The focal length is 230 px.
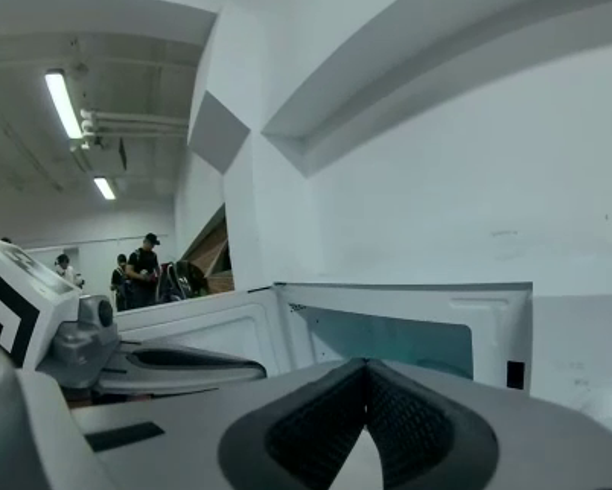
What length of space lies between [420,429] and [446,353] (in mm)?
417

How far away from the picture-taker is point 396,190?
49.7 centimetres

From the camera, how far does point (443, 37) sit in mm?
332

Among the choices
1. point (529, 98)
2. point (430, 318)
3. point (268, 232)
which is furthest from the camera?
point (268, 232)

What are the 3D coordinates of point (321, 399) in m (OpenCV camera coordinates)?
(0.003, 0.055, 0.074)

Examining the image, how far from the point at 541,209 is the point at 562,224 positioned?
0.145 ft

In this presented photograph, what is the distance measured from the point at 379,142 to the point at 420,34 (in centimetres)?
26.8

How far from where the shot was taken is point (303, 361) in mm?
377

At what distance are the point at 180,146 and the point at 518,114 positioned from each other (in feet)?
13.897

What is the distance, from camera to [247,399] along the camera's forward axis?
7.0cm

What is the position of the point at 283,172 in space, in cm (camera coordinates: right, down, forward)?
(-8.0, -24.1, 77.6)

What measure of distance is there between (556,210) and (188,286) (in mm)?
1796

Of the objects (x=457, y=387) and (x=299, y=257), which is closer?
(x=457, y=387)

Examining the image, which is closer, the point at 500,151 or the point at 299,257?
the point at 500,151

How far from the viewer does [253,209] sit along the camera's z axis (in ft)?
2.446

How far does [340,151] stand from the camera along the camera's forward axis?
653 mm

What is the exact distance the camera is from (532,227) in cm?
26.0

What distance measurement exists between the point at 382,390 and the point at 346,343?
38.9 centimetres

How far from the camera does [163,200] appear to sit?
5380 mm

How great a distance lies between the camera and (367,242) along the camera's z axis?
0.590 metres

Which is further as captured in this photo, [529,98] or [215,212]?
[215,212]

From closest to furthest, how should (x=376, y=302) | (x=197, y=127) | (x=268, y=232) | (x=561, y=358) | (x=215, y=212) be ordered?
(x=561, y=358) → (x=376, y=302) → (x=268, y=232) → (x=197, y=127) → (x=215, y=212)

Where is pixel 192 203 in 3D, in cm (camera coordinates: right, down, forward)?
(-125.7, -44.7, 253.8)
